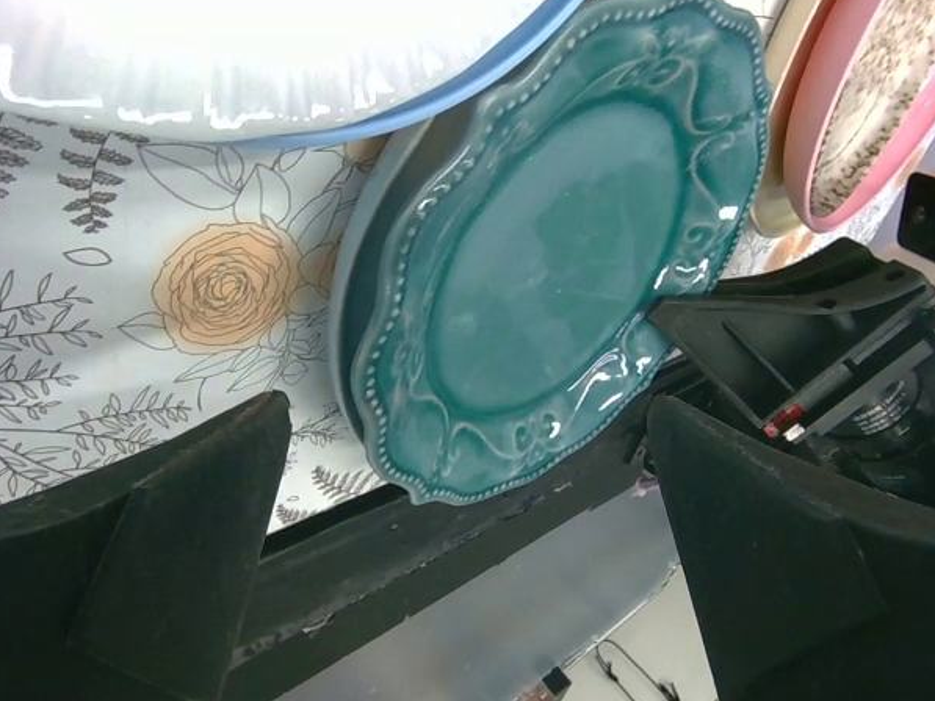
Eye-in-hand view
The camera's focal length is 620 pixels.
Operator: Follow the gripper's pointing line: does it get within 30mm of the teal plate at column 591, row 196? (yes/no)
Robot: no
Operator: How far is the pink plate at column 841, row 43 from the end of the gripper fingers?
Robot: 236mm
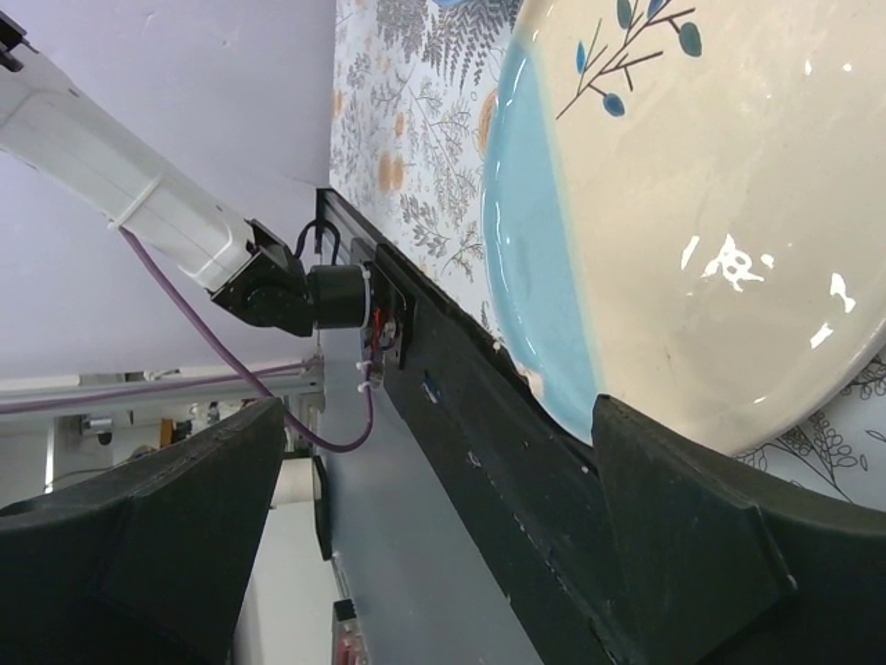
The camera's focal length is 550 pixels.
Operator: How far is the painted leafy twig at column 634, row 21 from the end of the gripper fingers?
Robot: 154mm
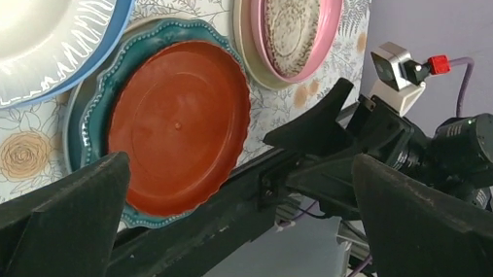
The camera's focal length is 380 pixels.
Operator: How far is the teal scalloped plate at column 165, row 33 from the end of the gripper fingers?
Robot: 211mm
